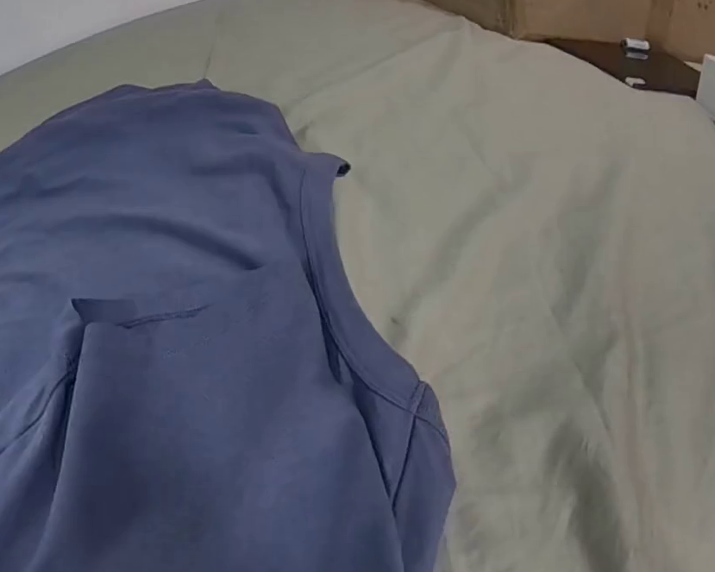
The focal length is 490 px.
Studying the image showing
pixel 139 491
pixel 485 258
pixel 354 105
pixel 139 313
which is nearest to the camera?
pixel 139 491

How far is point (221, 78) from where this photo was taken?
0.499m

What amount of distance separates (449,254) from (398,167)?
0.094m

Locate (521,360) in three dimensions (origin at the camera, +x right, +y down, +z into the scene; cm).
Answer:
(7.7, 3.0, 22.5)

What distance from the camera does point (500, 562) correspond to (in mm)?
159

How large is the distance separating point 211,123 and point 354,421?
11.07 inches

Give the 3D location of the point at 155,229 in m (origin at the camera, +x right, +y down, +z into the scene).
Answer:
(-0.123, -0.040, 0.293)

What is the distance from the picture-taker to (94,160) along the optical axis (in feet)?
1.197

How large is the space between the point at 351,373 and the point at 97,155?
296 mm

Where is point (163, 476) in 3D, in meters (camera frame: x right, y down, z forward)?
(-0.078, 0.077, 0.177)

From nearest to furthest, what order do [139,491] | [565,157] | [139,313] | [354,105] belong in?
1. [139,491]
2. [139,313]
3. [565,157]
4. [354,105]

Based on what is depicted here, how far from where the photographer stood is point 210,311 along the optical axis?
0.240m

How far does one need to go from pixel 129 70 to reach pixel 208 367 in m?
0.548

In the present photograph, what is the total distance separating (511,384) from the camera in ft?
0.708

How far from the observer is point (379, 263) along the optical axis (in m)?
0.270

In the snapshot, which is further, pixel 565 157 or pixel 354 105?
pixel 354 105

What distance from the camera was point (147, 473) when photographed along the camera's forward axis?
0.177 metres

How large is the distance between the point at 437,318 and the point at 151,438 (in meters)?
0.145

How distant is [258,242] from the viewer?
279 millimetres

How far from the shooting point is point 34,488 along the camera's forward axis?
6.47 inches

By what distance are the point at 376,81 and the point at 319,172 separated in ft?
0.640

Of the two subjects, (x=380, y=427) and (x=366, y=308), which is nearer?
(x=380, y=427)

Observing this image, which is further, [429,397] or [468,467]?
[429,397]
